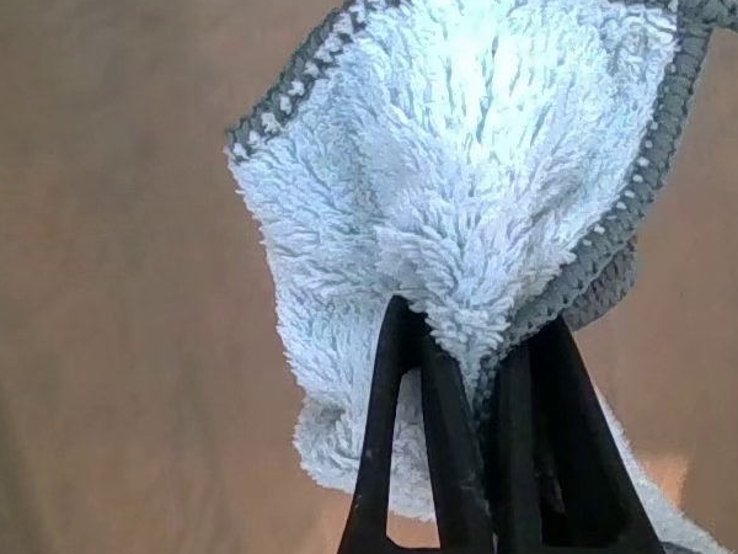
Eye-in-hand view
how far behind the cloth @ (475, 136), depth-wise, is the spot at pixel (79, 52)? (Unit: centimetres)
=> 35.1 cm.
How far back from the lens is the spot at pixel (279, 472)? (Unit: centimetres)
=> 50.0 cm.
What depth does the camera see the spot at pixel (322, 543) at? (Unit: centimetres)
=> 51.3 cm.
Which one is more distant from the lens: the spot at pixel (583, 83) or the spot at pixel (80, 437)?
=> The spot at pixel (80, 437).
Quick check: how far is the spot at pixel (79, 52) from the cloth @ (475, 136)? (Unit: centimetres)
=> 40.3 cm.
